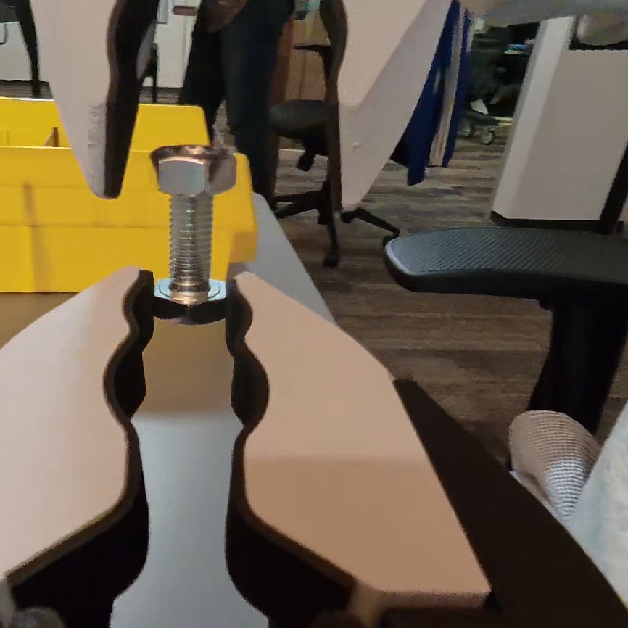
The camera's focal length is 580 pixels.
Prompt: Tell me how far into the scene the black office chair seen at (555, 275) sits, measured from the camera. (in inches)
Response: 17.0 inches

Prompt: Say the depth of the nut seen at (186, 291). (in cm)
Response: 12.7 centimetres

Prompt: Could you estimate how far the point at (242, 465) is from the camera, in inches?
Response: 3.1 inches

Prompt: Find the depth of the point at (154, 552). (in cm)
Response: 21.0 centimetres

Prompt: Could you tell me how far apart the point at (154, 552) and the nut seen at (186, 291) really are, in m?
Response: 0.131 metres

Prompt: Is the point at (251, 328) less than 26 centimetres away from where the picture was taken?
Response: yes

